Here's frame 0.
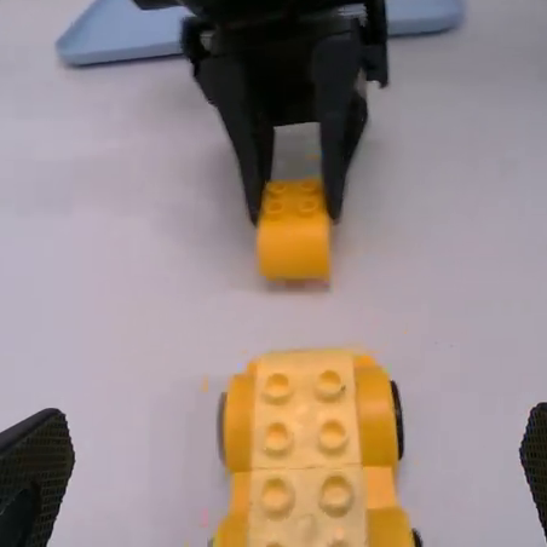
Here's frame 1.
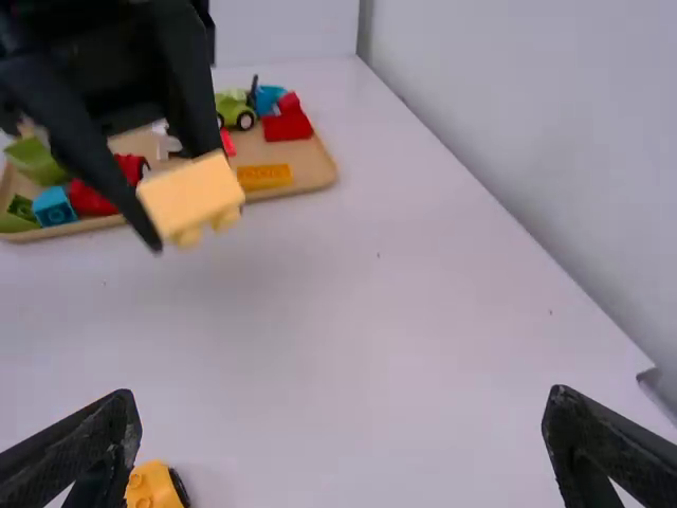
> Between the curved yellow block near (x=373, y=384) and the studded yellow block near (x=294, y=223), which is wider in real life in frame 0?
studded yellow block
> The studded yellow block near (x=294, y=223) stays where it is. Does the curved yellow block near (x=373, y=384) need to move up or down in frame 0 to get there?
up
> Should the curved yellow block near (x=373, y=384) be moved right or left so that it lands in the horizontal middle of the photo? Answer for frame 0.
left
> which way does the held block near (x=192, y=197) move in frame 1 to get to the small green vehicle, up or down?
up
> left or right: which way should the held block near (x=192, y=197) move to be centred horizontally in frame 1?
right
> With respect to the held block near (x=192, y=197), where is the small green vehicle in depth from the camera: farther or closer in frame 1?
farther
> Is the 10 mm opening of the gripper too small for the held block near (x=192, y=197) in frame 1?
Yes
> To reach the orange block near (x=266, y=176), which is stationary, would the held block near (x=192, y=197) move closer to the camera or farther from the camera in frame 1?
farther
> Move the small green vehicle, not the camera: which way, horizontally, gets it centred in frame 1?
right
